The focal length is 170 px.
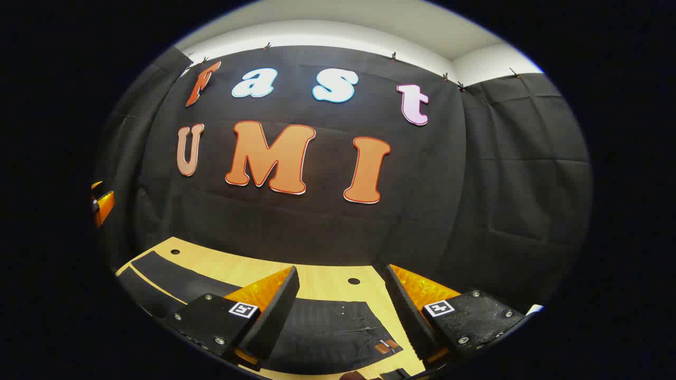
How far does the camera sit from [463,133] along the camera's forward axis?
76.4 cm

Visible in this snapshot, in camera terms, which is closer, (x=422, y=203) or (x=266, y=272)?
(x=266, y=272)

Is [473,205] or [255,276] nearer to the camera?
[255,276]

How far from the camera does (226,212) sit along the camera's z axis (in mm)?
620

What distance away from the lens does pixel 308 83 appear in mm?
623

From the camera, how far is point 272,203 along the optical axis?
0.656 m

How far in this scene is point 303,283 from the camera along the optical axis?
0.571m

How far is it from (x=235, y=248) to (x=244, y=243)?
0.206ft

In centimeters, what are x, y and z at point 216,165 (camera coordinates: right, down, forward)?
(-52.4, -14.1, 57.7)

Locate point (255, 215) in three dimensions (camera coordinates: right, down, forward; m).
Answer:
(-0.354, 0.099, 0.649)

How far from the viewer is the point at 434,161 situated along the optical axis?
78.8cm

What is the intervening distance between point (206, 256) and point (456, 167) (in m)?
1.370

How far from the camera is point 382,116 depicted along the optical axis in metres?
0.715

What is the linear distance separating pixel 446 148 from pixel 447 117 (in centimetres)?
24.3

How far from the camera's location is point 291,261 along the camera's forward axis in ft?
2.336

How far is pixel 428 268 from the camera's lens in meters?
0.780

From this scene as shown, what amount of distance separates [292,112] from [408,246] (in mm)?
946

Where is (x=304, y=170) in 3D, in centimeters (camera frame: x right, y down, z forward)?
(-13.9, -11.0, 66.2)

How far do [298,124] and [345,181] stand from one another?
1.125ft

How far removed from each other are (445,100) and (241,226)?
1410mm

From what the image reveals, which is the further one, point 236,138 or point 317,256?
point 317,256
